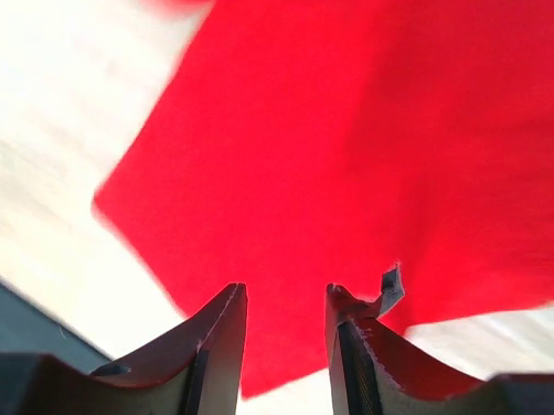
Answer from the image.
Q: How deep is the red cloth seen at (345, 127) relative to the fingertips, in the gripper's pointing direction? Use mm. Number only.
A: 78
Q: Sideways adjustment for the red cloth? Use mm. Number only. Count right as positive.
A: +26
